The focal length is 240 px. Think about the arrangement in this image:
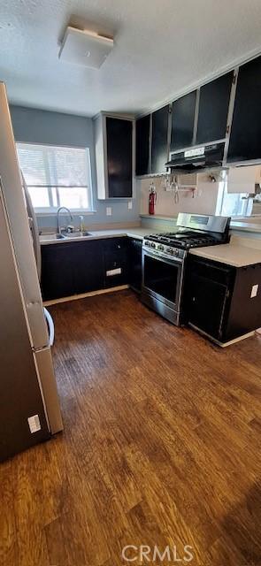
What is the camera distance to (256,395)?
1.72 metres

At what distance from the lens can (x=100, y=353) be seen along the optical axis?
220cm

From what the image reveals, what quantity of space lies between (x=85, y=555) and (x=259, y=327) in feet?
7.33

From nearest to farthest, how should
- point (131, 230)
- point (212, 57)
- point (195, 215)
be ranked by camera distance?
point (212, 57) → point (195, 215) → point (131, 230)

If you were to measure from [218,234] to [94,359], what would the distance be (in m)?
1.82

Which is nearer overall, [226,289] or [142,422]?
[142,422]

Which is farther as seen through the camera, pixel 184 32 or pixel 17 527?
pixel 184 32

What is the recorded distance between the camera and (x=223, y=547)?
0.97m

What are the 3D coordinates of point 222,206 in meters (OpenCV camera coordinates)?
(1.95, -1.62, 5.02)

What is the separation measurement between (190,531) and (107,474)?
1.45ft

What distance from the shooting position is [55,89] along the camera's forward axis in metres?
2.41

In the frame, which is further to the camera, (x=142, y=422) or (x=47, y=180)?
(x=47, y=180)

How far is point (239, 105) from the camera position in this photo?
199 centimetres

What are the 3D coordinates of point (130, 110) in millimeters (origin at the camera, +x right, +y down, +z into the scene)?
(0, -2224, 3039)

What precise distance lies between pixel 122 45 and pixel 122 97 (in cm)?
97

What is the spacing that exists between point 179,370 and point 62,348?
110 centimetres

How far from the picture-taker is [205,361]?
6.84 feet

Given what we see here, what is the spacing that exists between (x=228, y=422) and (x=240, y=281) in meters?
1.08

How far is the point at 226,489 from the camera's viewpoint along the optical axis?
1.17m

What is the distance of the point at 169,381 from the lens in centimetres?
185

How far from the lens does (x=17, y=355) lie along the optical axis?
113 cm

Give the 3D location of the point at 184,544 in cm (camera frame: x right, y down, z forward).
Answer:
(22, 108, 98)

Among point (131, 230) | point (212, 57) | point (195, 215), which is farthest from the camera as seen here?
point (131, 230)
